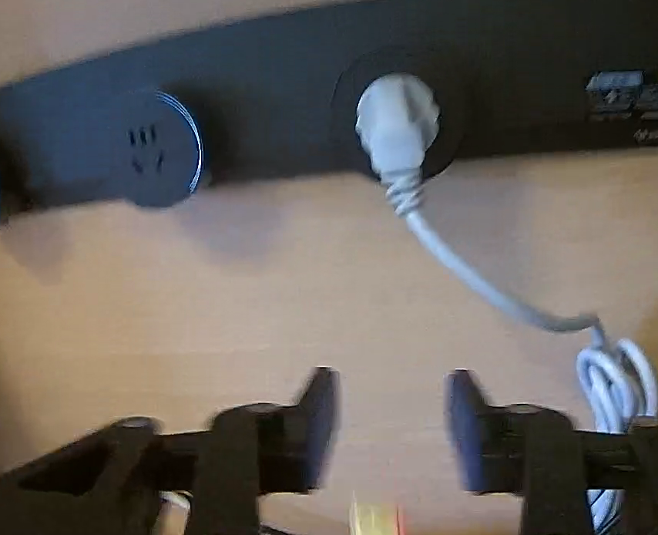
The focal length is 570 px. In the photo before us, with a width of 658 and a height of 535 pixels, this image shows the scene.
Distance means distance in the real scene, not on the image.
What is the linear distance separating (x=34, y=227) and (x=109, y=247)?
6.0 centimetres

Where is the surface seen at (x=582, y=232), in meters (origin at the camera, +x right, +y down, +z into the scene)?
(0.127, -0.017, 0.269)

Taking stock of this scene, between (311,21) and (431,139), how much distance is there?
0.08 meters

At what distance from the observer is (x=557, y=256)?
0.908 feet

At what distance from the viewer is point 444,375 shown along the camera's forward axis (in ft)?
1.03

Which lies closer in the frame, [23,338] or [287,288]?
[287,288]

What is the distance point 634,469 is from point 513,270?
0.22 metres

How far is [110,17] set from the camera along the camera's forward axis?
0.27 m

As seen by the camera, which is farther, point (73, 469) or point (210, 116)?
point (210, 116)

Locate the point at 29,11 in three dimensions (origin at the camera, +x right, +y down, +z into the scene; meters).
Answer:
(-0.178, -0.146, 0.280)

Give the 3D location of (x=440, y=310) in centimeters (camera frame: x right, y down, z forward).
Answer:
(5.9, 2.3, 30.1)

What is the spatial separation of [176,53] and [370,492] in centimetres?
28.6

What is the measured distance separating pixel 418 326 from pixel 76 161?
209 millimetres

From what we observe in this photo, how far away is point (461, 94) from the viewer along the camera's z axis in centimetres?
22.3

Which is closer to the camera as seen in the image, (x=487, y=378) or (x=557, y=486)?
(x=557, y=486)

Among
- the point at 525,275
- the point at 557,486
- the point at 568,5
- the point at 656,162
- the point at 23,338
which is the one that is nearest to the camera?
the point at 557,486

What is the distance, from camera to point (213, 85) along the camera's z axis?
0.26 metres

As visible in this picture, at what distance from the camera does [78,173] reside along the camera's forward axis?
297 mm

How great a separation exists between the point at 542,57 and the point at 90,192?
0.797 ft

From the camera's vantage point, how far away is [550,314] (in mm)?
287

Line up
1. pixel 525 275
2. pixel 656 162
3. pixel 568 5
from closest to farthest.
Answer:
pixel 568 5 → pixel 656 162 → pixel 525 275

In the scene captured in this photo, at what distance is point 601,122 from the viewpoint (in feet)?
0.76

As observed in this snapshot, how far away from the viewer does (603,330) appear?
0.855ft
